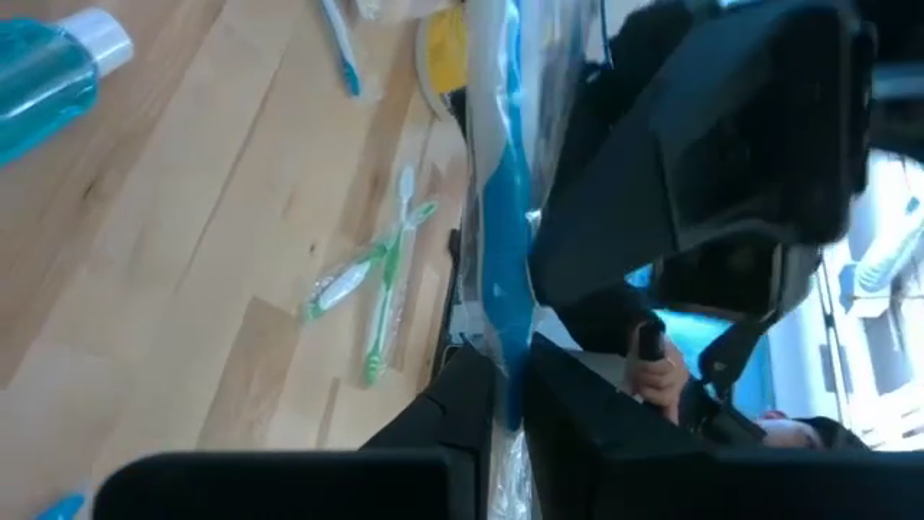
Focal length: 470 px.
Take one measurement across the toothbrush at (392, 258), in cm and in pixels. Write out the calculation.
Actual size ≈ 19.8 cm
Opposite edges: (371, 383), (408, 166)
Size in pixels = √((408 − 371)² + (383 − 166)²) = 220 px
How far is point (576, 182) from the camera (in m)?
0.096
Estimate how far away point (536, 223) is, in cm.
9.1
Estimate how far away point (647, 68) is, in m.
0.143
